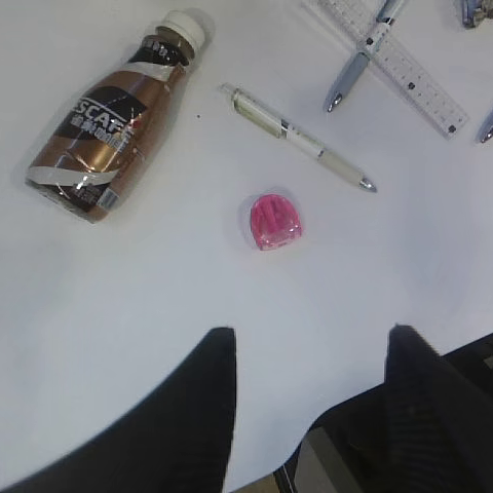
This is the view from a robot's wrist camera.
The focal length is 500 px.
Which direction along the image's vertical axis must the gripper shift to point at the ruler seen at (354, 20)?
up
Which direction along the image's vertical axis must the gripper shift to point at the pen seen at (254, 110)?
up
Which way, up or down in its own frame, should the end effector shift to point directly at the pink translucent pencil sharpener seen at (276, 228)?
down
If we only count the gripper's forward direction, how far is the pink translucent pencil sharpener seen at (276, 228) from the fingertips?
259 mm
